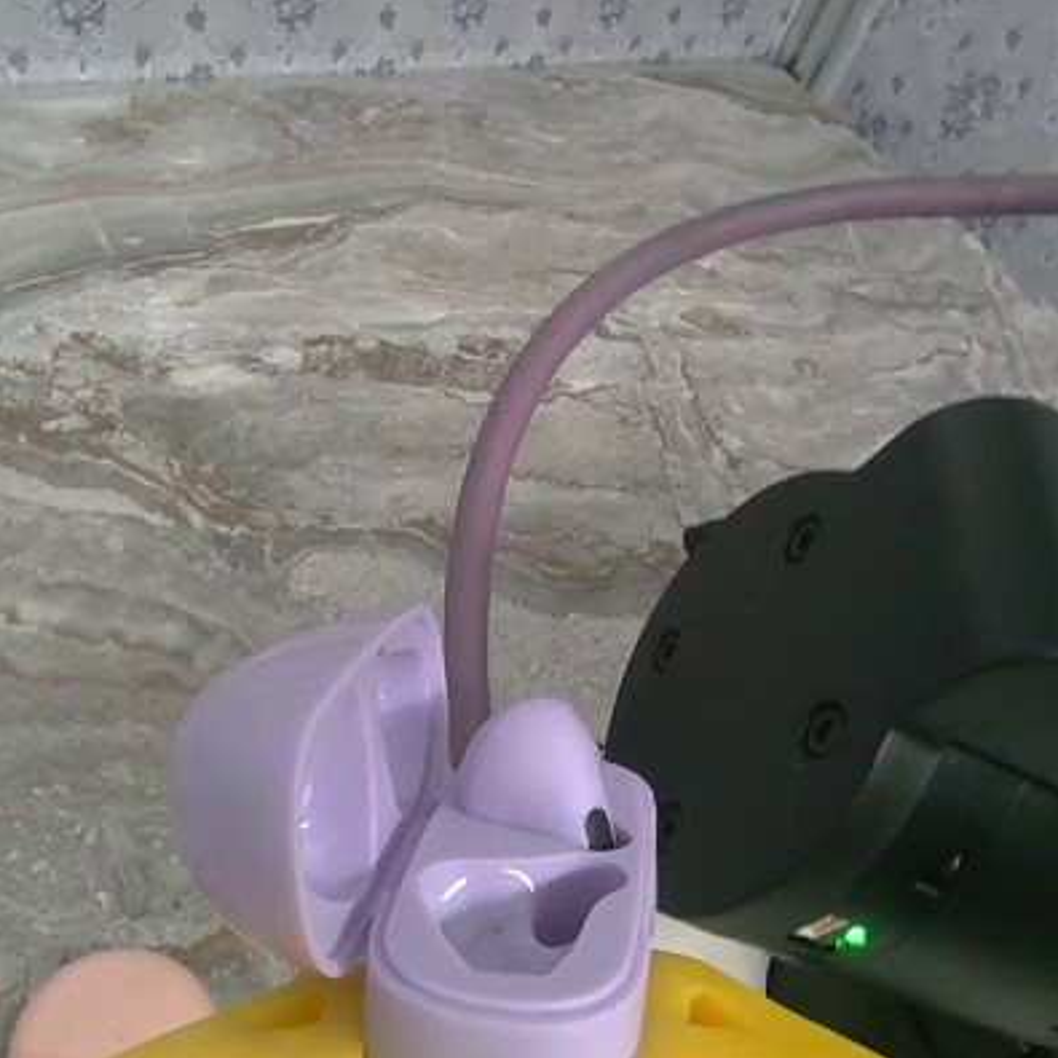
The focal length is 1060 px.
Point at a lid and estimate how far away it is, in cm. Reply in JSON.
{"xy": [314, 748], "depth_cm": 7.3}
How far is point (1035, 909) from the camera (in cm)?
11.4
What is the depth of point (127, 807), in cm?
30.4
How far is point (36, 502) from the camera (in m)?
0.356
